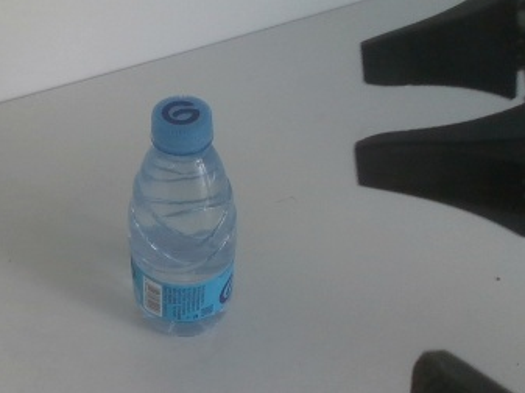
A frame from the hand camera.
If the bottle at [183, 208] were set centered on the blue cap at [183, 113], would some of the blue cap at [183, 113] still show around it when seen from above?
no
With a close-up lens at one fixed working distance, which of the blue cap at [183, 113] or the bottle at [183, 208] would take more scanning to image completely?
the bottle
If pixels are streamed from the bottom row upward, does the blue cap at [183, 113] arrive before the bottle at [183, 208]?
no
